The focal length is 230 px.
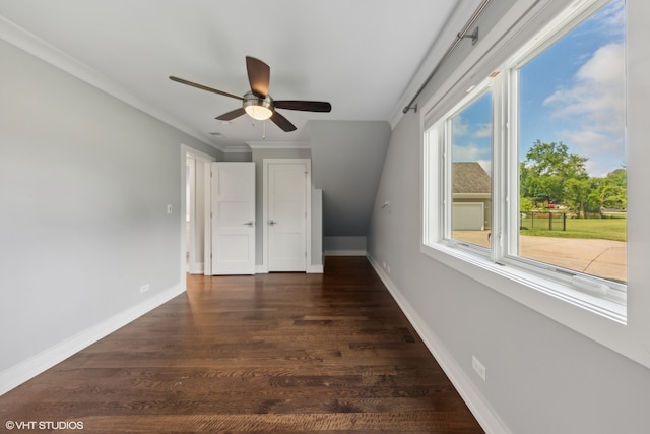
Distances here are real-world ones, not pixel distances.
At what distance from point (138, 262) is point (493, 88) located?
11.4 feet

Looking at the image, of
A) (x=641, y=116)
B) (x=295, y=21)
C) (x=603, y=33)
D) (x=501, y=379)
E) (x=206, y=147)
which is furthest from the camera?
(x=206, y=147)

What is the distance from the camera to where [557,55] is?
97 centimetres

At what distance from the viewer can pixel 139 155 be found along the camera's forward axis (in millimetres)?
2559

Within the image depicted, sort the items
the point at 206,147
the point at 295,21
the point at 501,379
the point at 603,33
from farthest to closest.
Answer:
the point at 206,147
the point at 295,21
the point at 501,379
the point at 603,33

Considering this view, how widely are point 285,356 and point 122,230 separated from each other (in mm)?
2052

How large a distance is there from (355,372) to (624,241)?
1559 mm

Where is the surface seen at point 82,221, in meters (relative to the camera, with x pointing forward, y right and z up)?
(1.98, -2.05, -0.03)

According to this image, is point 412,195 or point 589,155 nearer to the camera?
point 589,155

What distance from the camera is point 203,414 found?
136cm

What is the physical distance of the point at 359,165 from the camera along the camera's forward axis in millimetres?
3734

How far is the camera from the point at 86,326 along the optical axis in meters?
2.01

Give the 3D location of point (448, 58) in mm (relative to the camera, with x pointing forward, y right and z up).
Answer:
(1657, 874, 1122)

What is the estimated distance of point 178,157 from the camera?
318 cm

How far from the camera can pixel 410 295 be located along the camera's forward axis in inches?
96.0

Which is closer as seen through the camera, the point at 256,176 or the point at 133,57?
the point at 133,57

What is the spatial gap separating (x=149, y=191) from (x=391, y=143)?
10.1ft

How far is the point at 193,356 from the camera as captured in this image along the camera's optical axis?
6.15 feet

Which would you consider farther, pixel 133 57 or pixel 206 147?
pixel 206 147

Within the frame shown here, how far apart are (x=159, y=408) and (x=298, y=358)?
2.92ft

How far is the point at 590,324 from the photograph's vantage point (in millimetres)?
732

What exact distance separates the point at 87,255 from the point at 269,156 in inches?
108

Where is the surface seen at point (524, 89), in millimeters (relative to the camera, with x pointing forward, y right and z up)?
(1154, 984, 626)
